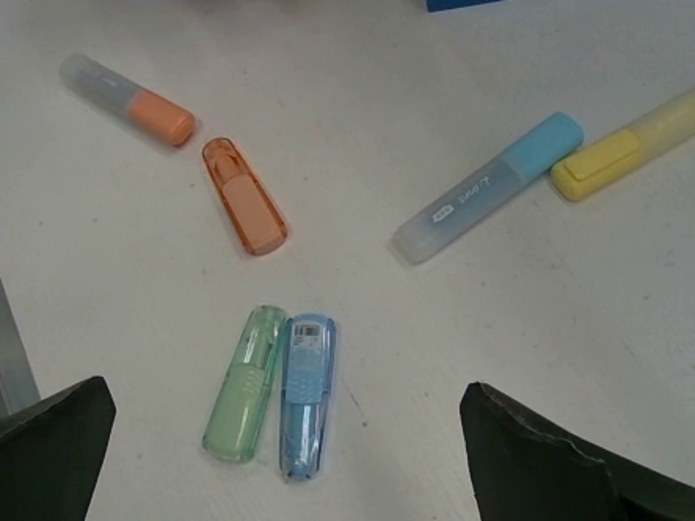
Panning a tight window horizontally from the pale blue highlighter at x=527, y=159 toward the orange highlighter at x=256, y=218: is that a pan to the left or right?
left
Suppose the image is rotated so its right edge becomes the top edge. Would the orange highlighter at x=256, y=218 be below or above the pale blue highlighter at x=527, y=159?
below
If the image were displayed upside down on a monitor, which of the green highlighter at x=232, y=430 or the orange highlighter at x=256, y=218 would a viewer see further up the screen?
the green highlighter
